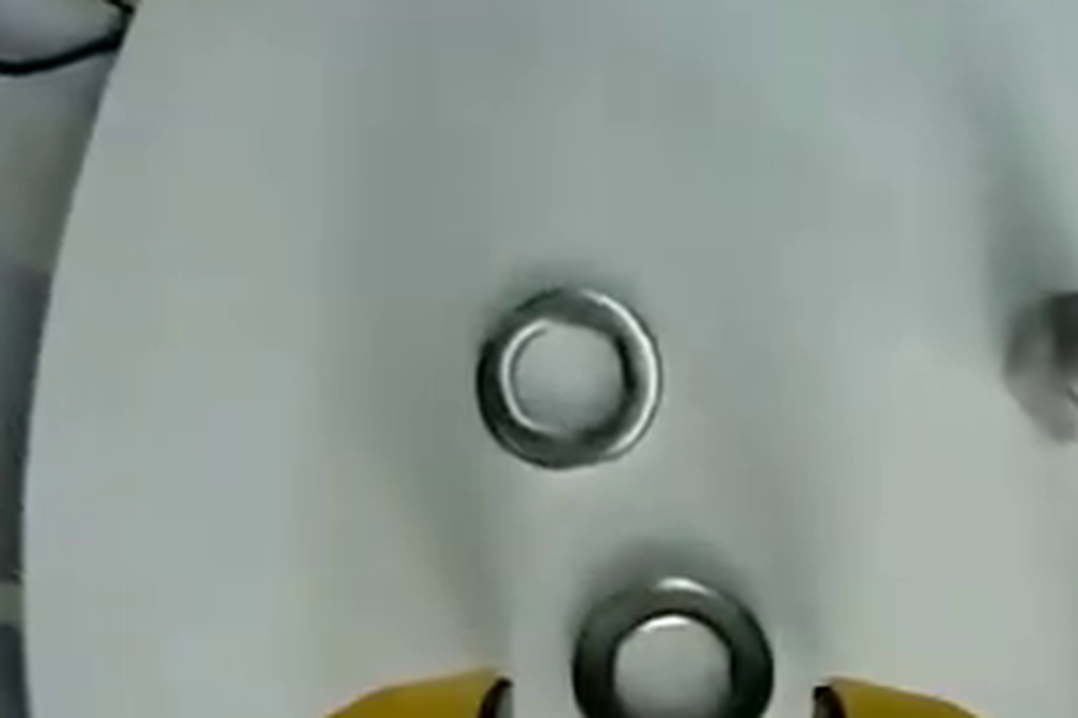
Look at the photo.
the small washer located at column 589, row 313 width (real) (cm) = 3.5
